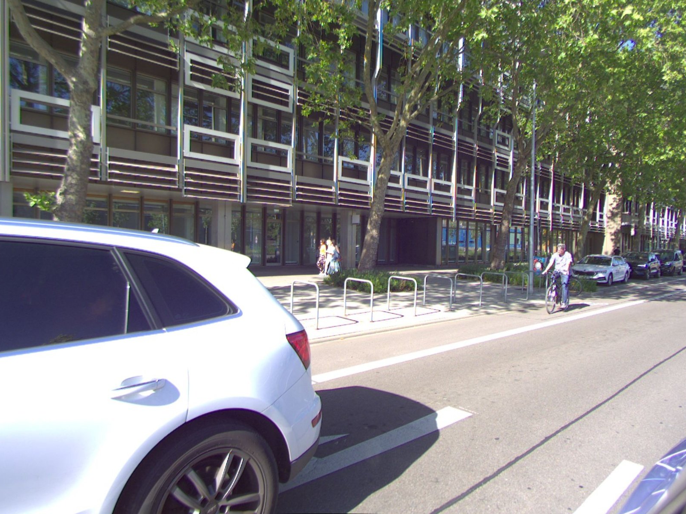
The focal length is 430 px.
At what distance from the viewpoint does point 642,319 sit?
1011cm

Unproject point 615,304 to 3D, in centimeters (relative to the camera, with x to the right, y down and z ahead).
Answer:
(804, 135, 1287)

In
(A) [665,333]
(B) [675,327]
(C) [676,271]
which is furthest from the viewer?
(C) [676,271]

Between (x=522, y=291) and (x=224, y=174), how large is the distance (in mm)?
11958

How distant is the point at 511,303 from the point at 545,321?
3216mm

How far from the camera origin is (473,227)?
101 feet

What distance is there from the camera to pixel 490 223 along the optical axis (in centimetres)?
3289

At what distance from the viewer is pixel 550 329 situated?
8.65 metres

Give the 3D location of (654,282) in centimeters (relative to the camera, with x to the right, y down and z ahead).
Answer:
(1602, 124, 2252)

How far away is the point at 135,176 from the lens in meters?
14.9

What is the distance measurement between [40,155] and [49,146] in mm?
622

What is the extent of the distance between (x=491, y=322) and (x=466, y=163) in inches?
906

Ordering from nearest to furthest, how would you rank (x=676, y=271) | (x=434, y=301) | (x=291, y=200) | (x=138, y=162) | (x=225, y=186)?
1. (x=434, y=301)
2. (x=138, y=162)
3. (x=225, y=186)
4. (x=291, y=200)
5. (x=676, y=271)

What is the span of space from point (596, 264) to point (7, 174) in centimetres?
2436

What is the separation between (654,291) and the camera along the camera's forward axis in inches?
680

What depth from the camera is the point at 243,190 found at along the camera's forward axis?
16.6 meters

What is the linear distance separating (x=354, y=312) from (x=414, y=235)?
19505mm

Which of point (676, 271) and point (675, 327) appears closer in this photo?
point (675, 327)

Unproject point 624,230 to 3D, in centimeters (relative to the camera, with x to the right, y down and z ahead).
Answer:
(2979, -269, 4615)

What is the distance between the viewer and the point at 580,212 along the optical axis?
4126cm

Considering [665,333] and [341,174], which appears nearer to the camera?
[665,333]

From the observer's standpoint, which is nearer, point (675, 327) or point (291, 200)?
point (675, 327)

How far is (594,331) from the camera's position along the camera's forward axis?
8387mm
